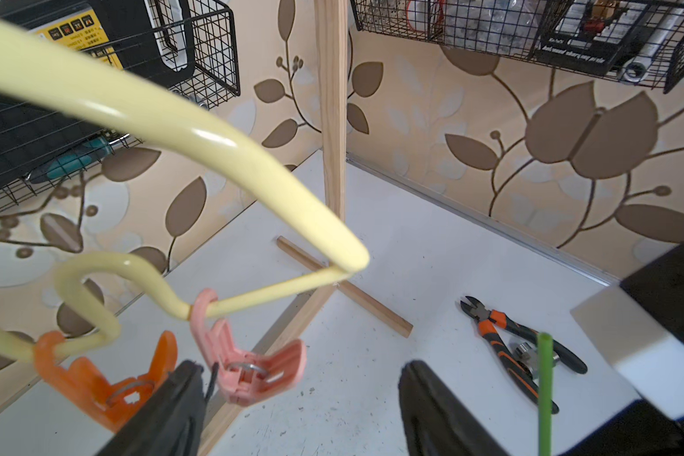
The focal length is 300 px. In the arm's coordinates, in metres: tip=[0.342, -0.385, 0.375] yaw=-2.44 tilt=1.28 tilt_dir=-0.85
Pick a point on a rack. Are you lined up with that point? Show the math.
Rack: pixel (330, 80)
Spot straight below the gripper: (305, 382)
Error right in the image ≈ 0.024 m
Error up in the image ≈ 0.233 m
Image right, in the arm's axes = (cos(yaw), sin(yaw)) = (cos(-2.44), sin(-2.44)) = (-0.764, -0.645)
Image up, in the arm's axes = (-sin(yaw), cos(yaw)) = (0.645, -0.764)
Move = error right × image right + error up × image up = 0.024 × (-0.764, -0.645) + 0.233 × (0.645, -0.764) = (0.132, -0.193) m
Goal = tip + move = (0.342, -0.385) + (0.132, -0.193) = (0.474, -0.578) m
Distance to move = √(0.132² + (-0.193)²) = 0.234 m
Lined up (within 0.02 m)? 0.234 ≥ 0.02, so no
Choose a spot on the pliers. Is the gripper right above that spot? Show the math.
Pliers: pixel (499, 347)
Spot straight below the gripper: (305, 382)
Error right in the image ≈ 0.251 m
Error up in the image ≈ 0.141 m
Image right, in the arm's axes = (cos(yaw), sin(yaw)) = (cos(-2.44), sin(-2.44)) = (-0.764, -0.645)
Image up, in the arm's axes = (-sin(yaw), cos(yaw)) = (0.645, -0.764)
Move = error right × image right + error up × image up = 0.251 × (-0.764, -0.645) + 0.141 × (0.645, -0.764) = (-0.101, -0.270) m
Goal = tip + move = (0.342, -0.385) + (-0.101, -0.270) = (0.241, -0.655) m
Distance to move = √((-0.101)² + (-0.270)²) = 0.288 m
Lined up (within 0.02 m)? 0.288 ≥ 0.02, so no
